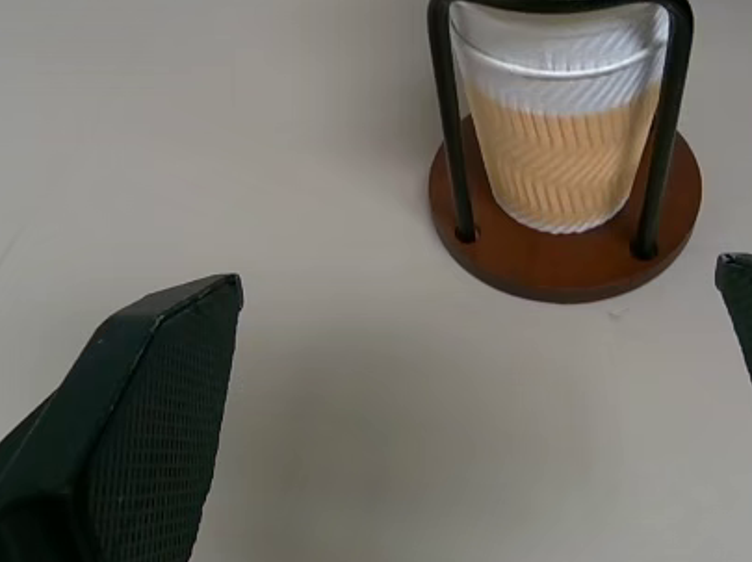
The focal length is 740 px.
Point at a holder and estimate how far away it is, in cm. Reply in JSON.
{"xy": [591, 266], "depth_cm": 25.0}
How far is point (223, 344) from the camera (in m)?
0.097
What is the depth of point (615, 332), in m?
0.244
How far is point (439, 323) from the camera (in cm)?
25.3
